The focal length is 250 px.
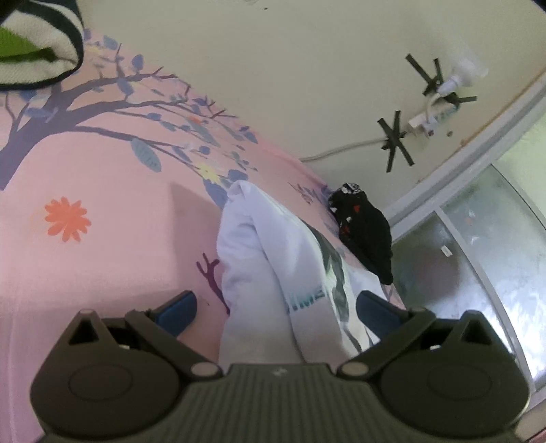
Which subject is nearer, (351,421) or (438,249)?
(351,421)

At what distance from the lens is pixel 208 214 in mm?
222

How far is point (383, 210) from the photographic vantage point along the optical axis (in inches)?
32.36

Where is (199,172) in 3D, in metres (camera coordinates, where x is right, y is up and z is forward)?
(-0.085, 0.065, 0.253)

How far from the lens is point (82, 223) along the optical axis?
0.12m

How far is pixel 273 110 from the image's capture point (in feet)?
1.60

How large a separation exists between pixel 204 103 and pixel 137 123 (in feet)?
0.80

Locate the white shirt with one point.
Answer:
[273, 273]

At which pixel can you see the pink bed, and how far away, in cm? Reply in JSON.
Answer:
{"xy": [102, 239], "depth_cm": 12.3}

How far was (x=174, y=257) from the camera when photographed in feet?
0.53

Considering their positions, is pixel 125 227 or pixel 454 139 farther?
pixel 454 139

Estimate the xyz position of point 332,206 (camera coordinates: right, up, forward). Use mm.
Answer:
(123, 67, 601)

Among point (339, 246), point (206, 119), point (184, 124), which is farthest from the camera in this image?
point (339, 246)

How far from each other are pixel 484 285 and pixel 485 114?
0.56 m

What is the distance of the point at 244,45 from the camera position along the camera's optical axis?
1.192 ft

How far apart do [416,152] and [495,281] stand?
1.474 feet

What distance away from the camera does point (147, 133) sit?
0.22 m

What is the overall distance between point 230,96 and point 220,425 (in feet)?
1.67

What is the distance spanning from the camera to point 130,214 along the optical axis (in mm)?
151
